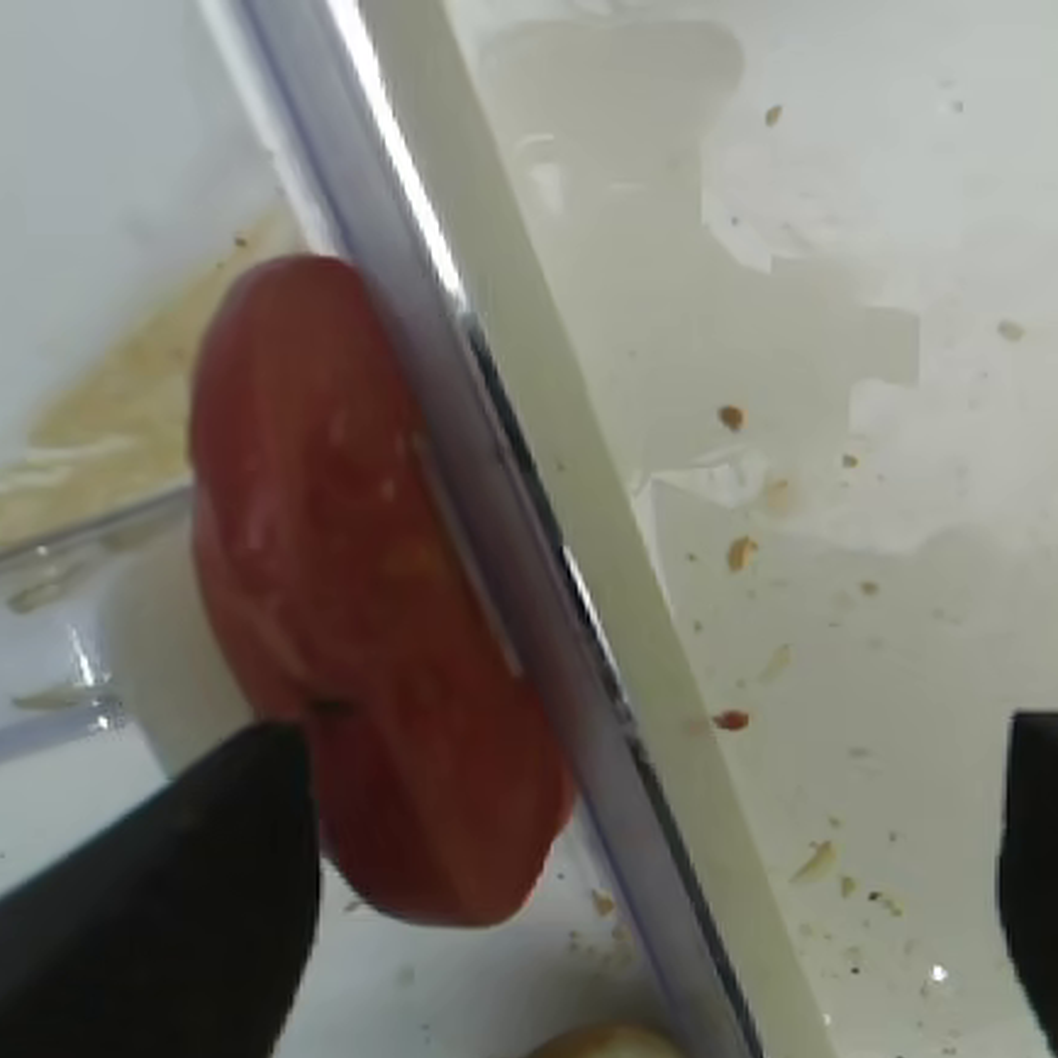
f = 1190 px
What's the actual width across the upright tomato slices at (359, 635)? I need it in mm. about 32 millimeters
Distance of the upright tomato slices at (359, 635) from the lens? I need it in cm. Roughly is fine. about 14 centimeters
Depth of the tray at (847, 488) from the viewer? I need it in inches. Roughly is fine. about 8 inches
